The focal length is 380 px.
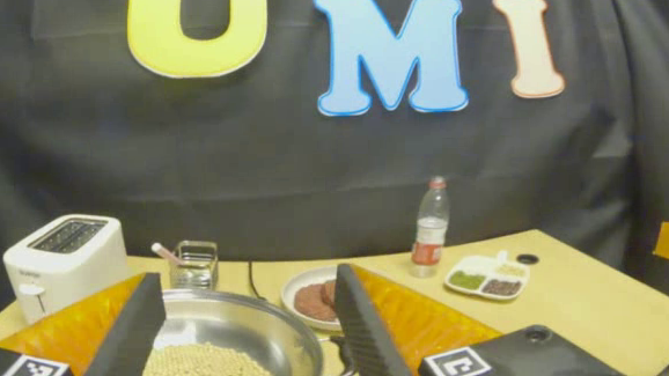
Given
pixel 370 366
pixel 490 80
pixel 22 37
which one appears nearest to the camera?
pixel 370 366

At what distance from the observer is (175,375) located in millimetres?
373

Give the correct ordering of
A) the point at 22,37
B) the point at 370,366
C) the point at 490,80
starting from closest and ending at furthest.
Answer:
the point at 370,366 → the point at 22,37 → the point at 490,80

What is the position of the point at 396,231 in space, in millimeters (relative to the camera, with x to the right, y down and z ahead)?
(148, 120, 863)

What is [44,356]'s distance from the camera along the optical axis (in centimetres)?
7.0

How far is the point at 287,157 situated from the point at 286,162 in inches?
0.45

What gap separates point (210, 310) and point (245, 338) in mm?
64

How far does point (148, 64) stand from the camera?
635 millimetres

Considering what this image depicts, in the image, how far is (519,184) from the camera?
89.2 cm

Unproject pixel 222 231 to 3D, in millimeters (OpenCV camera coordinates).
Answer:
(-238, 115, 781)

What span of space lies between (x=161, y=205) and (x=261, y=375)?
1.613 feet

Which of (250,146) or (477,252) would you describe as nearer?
(250,146)

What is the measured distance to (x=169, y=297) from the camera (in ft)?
1.422

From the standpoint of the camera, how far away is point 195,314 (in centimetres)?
44.9

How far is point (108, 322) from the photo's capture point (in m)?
0.099

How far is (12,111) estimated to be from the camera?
56.3cm

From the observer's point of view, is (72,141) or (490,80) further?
(490,80)

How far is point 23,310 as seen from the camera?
0.379 metres

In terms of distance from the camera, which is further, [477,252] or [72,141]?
[477,252]

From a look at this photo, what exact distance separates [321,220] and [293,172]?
139mm

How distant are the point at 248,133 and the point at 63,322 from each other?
673 mm

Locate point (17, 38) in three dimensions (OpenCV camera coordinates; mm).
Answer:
(-682, -346, 520)

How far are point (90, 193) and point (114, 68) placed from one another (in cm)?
31.8
